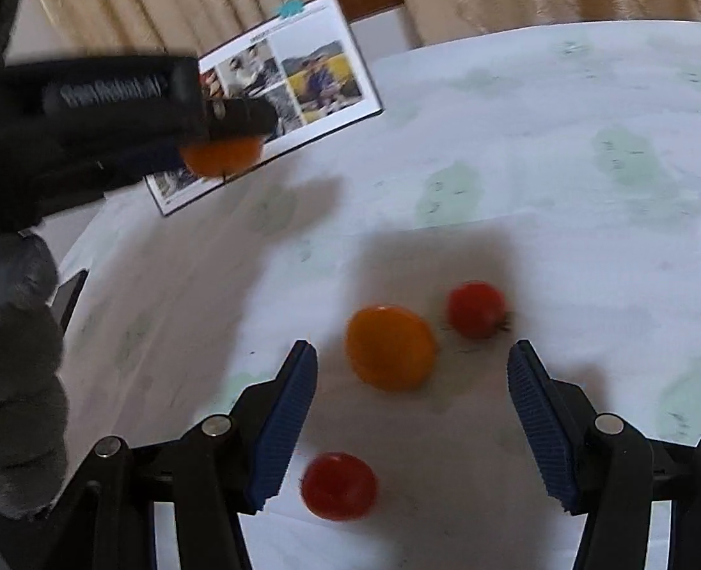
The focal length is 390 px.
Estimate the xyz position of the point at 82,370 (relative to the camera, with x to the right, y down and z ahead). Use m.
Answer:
(-0.261, 0.086, 0.308)

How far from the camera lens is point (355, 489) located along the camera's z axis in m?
0.132

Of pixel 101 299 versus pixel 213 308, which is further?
pixel 101 299

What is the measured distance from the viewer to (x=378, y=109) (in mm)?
376

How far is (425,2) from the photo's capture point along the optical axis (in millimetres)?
513

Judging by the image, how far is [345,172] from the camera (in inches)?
12.66

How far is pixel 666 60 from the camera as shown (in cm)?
24.2

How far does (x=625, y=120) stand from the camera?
0.216 meters

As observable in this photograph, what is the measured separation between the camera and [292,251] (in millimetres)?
275

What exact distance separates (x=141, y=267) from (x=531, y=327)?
37.9cm

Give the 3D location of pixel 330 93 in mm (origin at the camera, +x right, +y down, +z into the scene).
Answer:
(-26, -196, 372)

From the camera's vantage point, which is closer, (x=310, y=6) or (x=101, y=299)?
(x=310, y=6)

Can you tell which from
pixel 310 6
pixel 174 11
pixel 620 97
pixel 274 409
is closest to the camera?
pixel 274 409

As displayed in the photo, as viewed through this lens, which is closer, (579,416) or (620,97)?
(579,416)

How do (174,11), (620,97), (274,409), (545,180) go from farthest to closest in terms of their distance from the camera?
(174,11) → (620,97) → (545,180) → (274,409)

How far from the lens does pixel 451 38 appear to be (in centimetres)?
57.9

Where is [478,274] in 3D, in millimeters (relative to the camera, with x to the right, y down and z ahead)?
(65, -5, 193)

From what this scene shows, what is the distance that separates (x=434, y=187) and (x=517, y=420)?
0.554 ft

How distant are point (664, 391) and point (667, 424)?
0.047ft

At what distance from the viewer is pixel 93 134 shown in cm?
7.2

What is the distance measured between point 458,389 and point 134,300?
31.4 centimetres

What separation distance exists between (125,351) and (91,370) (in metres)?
0.056

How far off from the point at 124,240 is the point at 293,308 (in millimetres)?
360
